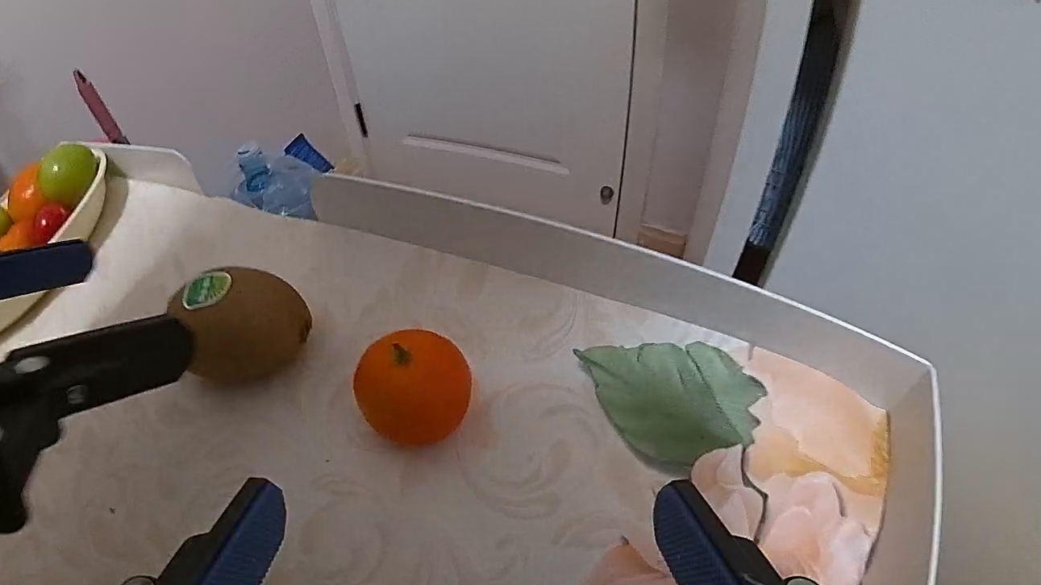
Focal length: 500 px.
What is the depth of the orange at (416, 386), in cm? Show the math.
Real span: about 3.7 cm
Endpoints: (359, 408), (469, 367)
Apparent span = sqrt((469 - 359)^2 + (408 - 367)^2) = 117 px
Depth = focal length * real span / apparent span = 500 * 3.7 / 117 = 15.8 cm
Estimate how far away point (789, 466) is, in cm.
13.9
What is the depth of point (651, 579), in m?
0.130
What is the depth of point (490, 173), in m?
1.265
